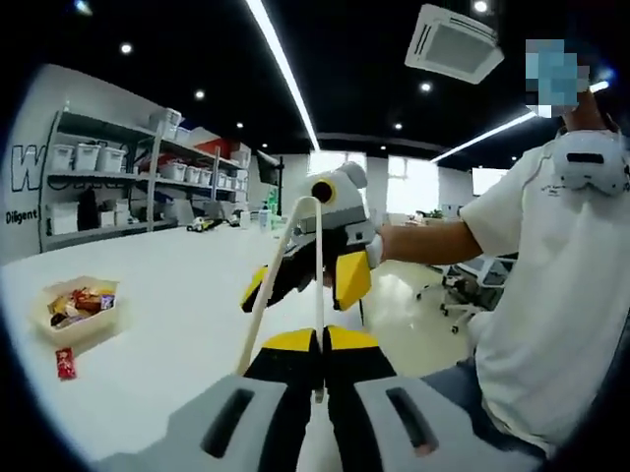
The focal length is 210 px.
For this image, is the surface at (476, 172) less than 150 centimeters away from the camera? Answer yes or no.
No.
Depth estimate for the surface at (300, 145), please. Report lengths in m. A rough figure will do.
Roughly 5.31 meters.
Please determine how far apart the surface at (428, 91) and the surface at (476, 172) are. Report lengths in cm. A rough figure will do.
Roughly 164 centimeters.
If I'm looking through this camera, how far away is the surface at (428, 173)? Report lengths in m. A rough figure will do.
Roughly 5.13 meters.
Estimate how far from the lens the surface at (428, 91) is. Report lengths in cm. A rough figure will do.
Roughly 241 centimeters.
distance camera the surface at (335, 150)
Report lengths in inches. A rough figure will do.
Roughly 210 inches.
